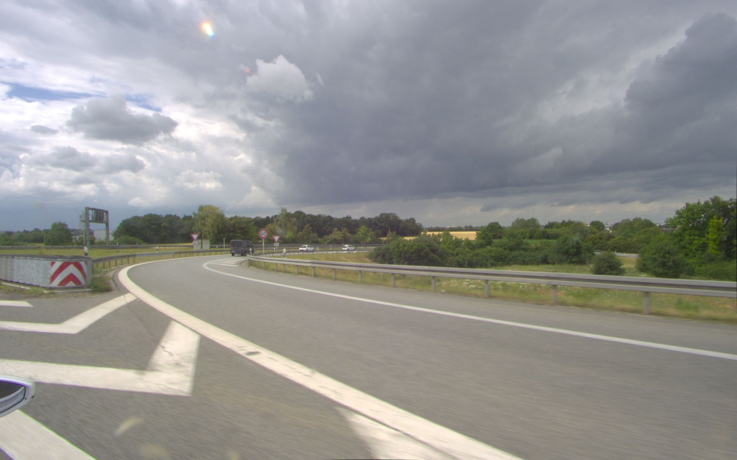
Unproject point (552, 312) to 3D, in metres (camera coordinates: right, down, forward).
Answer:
(4.16, 1.65, 8.53)

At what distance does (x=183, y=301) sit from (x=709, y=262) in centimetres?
10263

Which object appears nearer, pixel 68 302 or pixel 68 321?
pixel 68 321

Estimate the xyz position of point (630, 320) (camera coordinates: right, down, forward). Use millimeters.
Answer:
(5330, 1643, 7678)

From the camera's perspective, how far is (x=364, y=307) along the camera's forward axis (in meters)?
9.19

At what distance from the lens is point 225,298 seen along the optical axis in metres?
10.4

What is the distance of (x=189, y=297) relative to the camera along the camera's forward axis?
1047cm

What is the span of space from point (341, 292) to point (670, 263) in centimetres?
8540

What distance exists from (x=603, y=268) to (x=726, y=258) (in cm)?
2884

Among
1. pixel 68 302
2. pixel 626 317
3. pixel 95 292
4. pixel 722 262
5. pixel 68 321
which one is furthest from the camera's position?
pixel 722 262

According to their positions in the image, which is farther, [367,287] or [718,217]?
[718,217]

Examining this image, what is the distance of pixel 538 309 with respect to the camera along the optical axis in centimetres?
906

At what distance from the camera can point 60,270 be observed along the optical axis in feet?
35.8

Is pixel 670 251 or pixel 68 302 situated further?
pixel 670 251

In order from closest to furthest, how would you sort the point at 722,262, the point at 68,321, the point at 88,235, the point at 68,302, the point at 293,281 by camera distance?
the point at 68,321
the point at 68,302
the point at 293,281
the point at 88,235
the point at 722,262

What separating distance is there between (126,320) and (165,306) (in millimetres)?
1669

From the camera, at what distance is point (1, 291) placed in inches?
439

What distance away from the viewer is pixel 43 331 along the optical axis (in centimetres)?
623

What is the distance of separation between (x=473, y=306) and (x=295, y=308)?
431 centimetres

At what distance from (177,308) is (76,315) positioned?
1844mm

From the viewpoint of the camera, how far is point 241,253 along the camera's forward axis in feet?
179

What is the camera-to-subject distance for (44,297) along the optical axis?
10.1m

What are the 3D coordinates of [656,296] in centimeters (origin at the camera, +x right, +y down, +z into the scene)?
(651, 129, 851)
